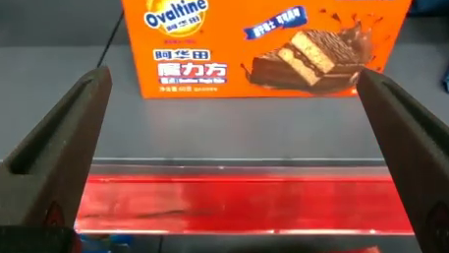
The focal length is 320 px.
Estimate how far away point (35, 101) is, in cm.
26.0
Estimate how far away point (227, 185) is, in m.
0.206
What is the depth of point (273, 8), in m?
0.208
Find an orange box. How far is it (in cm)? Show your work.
Location: (261, 20)
Endpoints: (126, 22), (402, 19)
Apparent size = √((402 - 126)² + (22 - 19)²) = 276 px
Physical size ≈ 18.4 cm
Distance = focal length · physical size / apparent size = 320 · 18.4 / 276 = 21.3 cm
